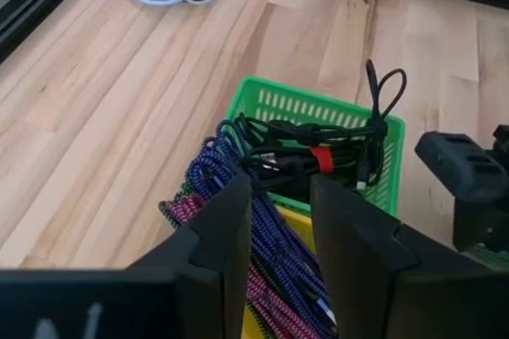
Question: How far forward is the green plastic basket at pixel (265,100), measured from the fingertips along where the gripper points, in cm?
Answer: Around 26.3 cm

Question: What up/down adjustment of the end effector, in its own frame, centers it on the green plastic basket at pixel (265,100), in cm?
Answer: Down by 4.7 cm

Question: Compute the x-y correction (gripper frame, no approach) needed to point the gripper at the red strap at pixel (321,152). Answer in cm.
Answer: Right by 5.2 cm and down by 7.9 cm

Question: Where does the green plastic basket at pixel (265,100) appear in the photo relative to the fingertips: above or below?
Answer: Above

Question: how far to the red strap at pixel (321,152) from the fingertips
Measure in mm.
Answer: Around 232 mm

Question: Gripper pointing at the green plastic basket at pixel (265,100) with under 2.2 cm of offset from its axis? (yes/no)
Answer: No

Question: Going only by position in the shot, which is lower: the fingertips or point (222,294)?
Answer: Point (222,294)

